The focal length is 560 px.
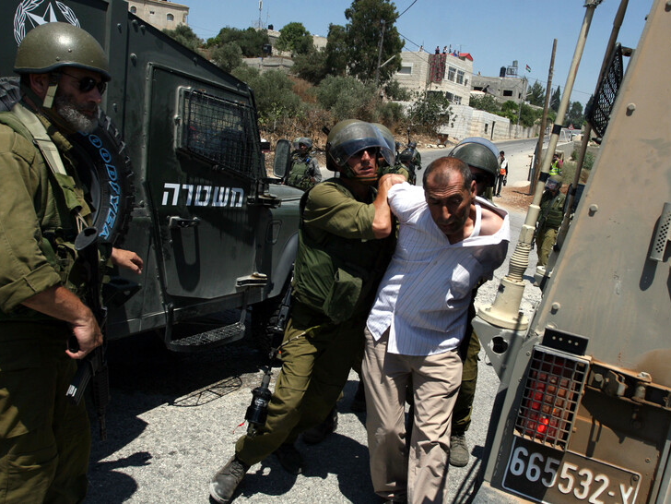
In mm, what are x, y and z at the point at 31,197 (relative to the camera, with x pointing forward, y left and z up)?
(1930, 1039, 188)

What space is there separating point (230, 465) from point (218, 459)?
1.33ft

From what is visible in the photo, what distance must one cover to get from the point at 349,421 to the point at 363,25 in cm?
5460

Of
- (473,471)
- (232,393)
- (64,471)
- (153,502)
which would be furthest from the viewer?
(232,393)

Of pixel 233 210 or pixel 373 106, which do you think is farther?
pixel 373 106

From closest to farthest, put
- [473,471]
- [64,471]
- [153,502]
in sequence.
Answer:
[64,471] < [153,502] < [473,471]

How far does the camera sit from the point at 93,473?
9.99ft

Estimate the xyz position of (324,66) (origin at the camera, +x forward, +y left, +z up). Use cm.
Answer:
(5227, 98, 1735)

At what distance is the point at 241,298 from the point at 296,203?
1135 millimetres

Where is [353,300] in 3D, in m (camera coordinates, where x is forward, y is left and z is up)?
(2.74, -0.09, -0.24)

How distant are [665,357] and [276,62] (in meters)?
57.3

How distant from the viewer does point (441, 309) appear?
253 centimetres

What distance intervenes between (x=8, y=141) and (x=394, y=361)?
1.80 metres

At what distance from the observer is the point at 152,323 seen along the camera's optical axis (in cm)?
352

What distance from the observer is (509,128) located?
6763cm

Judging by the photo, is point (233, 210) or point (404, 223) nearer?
point (404, 223)

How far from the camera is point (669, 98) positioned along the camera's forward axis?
1.76m

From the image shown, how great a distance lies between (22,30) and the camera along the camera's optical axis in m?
2.96

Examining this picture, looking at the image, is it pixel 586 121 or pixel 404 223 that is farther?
pixel 586 121

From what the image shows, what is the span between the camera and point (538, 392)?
76.1 inches

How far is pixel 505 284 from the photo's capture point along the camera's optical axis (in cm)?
236

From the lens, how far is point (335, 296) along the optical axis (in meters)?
2.73

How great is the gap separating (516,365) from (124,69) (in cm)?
260
